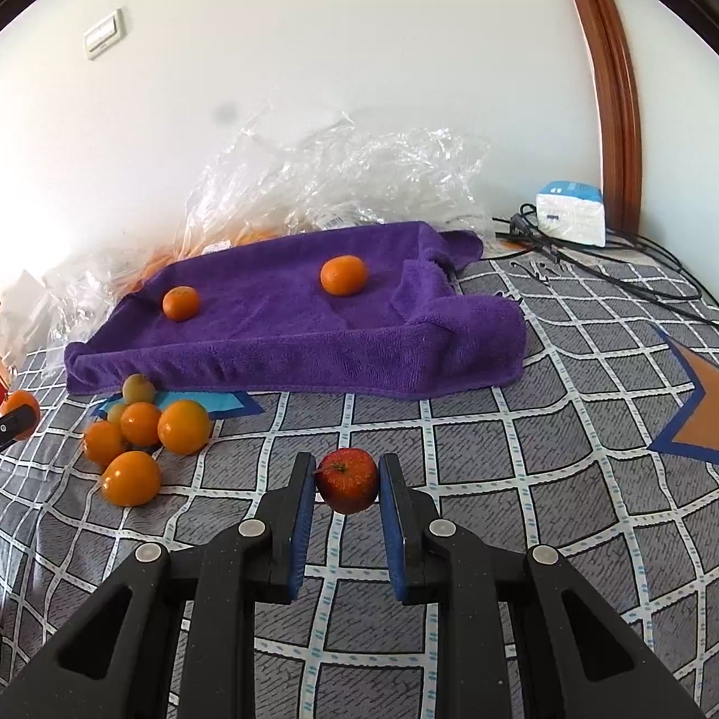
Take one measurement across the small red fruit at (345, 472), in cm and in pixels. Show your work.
Real size: about 2.2 cm
Edges: (339, 448), (355, 512)
Size in pixels = sqrt((355 - 339)^2 + (512 - 448)^2) = 66 px
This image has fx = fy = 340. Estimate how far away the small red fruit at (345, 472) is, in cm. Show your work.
Distance from the camera = focal length * real size / size in pixels = 340 * 2.2 / 66 = 11.3 cm
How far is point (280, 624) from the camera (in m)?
0.107
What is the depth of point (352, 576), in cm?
12.2
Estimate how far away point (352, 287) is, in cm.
28.0
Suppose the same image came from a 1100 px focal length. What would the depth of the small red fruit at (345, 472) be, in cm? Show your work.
Distance from the camera = focal length * real size / size in pixels = 1100 * 2.2 / 66 = 36.7 cm
